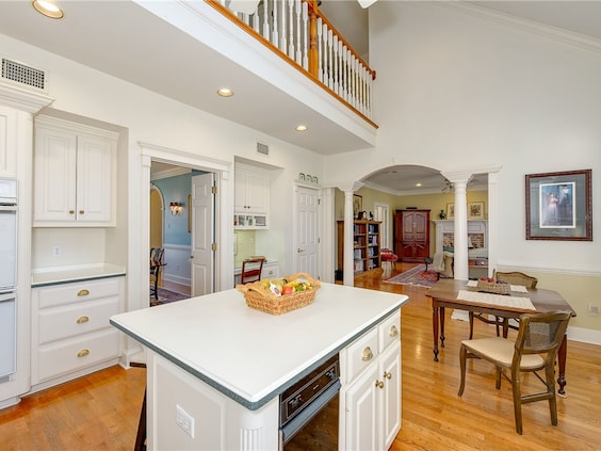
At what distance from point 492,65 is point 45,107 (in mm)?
5270

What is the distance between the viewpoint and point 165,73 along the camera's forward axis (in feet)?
8.37

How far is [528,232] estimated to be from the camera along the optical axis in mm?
3960

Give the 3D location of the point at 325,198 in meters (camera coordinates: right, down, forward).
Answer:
(0.48, -0.52, 5.73)

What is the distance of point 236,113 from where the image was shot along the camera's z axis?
3.48 meters

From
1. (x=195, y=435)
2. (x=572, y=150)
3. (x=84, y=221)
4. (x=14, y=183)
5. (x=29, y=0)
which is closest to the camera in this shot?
(x=195, y=435)

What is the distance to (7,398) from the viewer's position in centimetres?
203

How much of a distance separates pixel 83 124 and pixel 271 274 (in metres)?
3.16

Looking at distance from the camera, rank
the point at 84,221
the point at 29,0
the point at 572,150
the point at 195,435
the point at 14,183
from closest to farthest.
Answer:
the point at 195,435
the point at 29,0
the point at 14,183
the point at 84,221
the point at 572,150

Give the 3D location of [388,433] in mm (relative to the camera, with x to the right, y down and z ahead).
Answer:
(505, 1205, 1711)

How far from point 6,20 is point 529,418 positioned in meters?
4.64

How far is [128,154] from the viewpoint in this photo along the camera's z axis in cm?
276

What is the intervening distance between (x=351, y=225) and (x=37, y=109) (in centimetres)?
477

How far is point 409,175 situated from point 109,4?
783cm

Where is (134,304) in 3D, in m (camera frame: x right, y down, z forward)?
(-1.66, 0.79, 2.81)

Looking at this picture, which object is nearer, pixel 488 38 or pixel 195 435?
pixel 195 435

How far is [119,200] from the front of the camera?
113 inches

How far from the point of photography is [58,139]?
8.40 feet

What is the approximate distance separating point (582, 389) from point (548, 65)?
373 cm

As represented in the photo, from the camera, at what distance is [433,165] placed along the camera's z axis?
15.0 ft

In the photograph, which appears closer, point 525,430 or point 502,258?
point 525,430

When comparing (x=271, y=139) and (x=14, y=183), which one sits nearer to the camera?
(x=14, y=183)

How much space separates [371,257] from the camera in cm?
920
